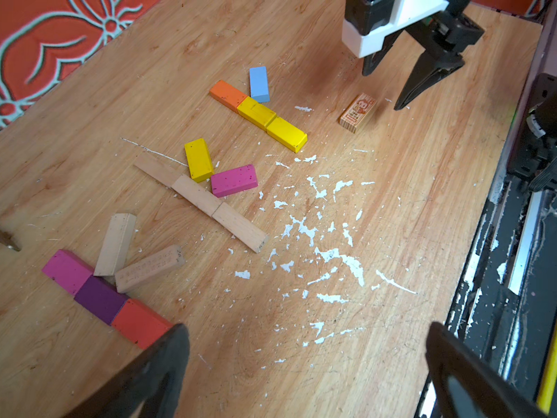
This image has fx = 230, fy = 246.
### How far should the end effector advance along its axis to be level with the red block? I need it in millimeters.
115mm

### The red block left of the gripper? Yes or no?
yes

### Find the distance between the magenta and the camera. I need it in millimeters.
287mm

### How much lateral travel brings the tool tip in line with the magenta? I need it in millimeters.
296mm to the left

